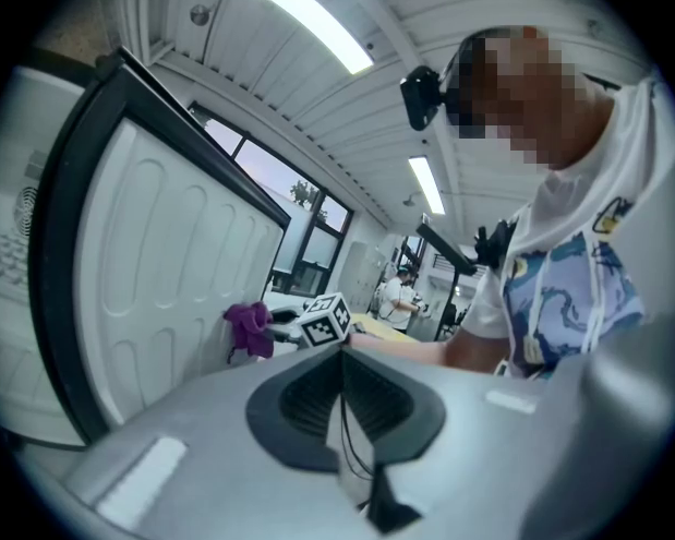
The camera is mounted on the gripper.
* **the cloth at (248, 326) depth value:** 0.269 meters.
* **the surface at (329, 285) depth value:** 3.213 meters.
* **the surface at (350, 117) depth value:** 1.327 meters.
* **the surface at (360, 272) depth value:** 2.838 meters.
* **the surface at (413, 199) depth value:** 2.445 meters.
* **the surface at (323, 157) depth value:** 2.080 meters.
